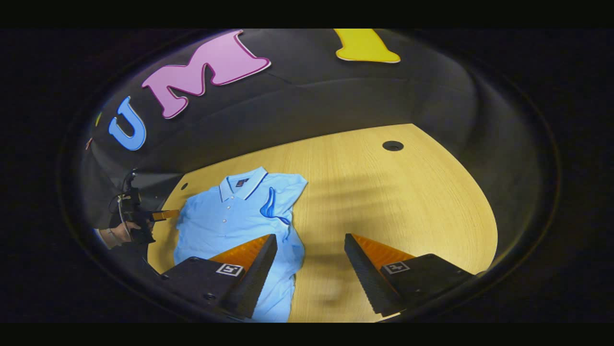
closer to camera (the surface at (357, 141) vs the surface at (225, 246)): The surface at (225, 246).
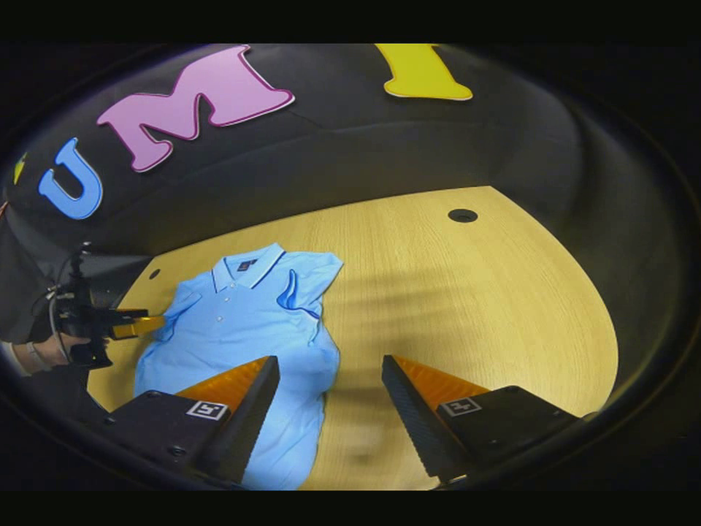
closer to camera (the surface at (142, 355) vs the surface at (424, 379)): The surface at (424, 379).
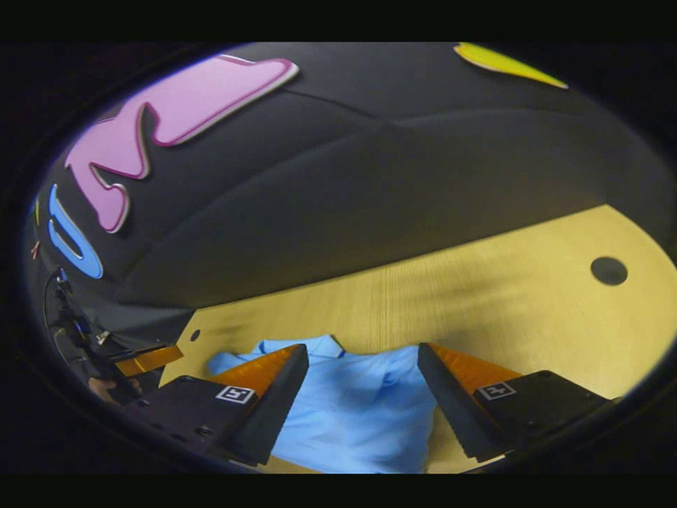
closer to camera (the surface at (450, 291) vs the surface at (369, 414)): The surface at (369, 414).
